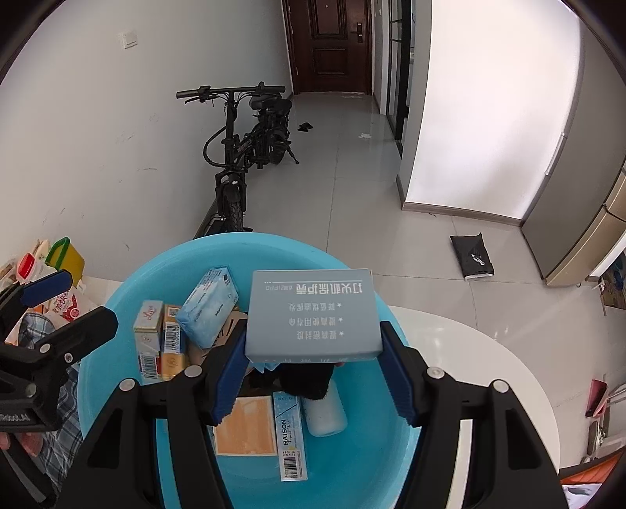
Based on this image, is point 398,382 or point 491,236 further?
point 491,236

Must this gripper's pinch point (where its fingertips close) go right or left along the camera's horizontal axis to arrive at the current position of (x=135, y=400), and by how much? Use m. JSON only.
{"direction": "left", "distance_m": 0.057}

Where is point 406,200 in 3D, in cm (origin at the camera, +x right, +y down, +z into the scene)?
(58.7, -38.5, 138.1)

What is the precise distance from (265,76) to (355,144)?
130.3 centimetres

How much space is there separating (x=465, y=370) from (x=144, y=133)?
1.325 metres

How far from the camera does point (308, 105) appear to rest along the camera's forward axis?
273.2 centimetres

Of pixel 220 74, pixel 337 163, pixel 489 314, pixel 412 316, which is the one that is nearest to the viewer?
pixel 412 316

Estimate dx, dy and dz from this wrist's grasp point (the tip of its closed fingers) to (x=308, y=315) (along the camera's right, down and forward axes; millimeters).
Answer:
(-3, -12, -20)

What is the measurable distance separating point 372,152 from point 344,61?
2.102 m

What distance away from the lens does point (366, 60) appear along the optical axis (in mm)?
2492

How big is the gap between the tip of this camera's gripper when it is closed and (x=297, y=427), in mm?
113

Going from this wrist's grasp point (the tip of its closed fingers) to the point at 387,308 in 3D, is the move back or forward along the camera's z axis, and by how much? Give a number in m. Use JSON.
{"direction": "forward", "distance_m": 0.043}

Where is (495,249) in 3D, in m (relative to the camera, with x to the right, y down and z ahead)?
(1.153, -0.085, 1.183)

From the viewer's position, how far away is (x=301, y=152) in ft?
6.337

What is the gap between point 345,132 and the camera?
213.2 cm

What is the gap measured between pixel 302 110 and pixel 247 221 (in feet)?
6.719

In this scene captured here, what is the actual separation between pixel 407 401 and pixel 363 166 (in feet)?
6.175

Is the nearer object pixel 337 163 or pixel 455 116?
pixel 455 116

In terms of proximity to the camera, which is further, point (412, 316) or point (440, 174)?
point (440, 174)

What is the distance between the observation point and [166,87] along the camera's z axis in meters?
0.818

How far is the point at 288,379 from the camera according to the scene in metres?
0.189

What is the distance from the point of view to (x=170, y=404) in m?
0.054

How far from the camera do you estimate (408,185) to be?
4.305ft

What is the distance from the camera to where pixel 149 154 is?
857mm

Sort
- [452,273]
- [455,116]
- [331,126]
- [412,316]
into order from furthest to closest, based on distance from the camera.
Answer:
[331,126] > [452,273] > [455,116] > [412,316]

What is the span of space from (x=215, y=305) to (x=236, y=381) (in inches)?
5.68

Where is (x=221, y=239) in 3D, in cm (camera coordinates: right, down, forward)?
(-9.2, -2.4, 23.2)
